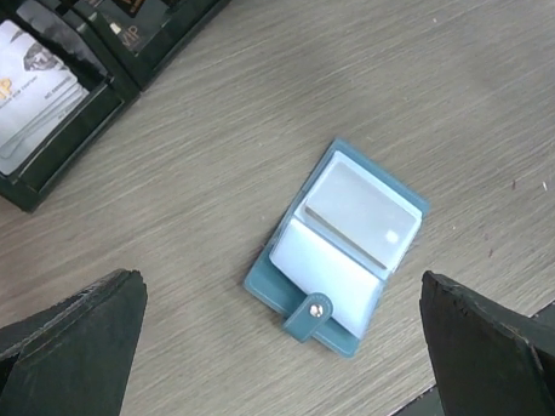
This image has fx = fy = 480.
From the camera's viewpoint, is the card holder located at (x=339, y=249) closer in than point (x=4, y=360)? no
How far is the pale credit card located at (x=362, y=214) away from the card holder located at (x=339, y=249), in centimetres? 3.6 cm
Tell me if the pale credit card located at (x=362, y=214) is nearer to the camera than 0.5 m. yes
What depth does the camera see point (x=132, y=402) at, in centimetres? 34.7 cm
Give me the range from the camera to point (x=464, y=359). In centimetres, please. 11.0 cm
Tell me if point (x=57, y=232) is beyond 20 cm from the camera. yes
